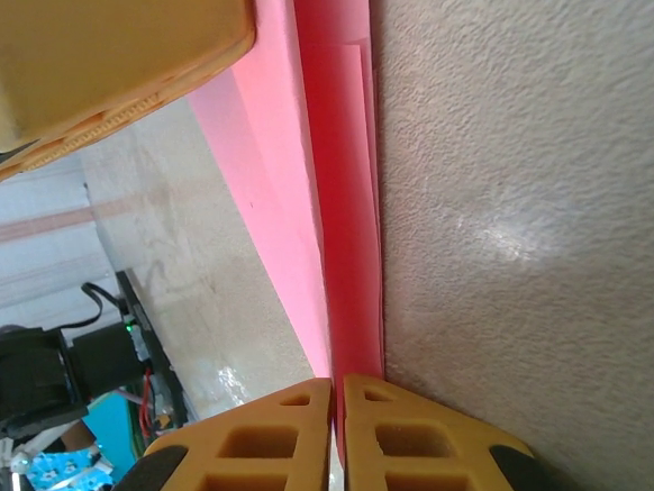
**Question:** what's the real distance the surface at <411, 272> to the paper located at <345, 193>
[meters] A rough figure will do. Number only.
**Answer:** 0.02

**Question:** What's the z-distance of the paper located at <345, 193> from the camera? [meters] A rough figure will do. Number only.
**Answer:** 0.08

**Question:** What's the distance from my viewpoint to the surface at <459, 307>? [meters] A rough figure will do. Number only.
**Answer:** 0.07

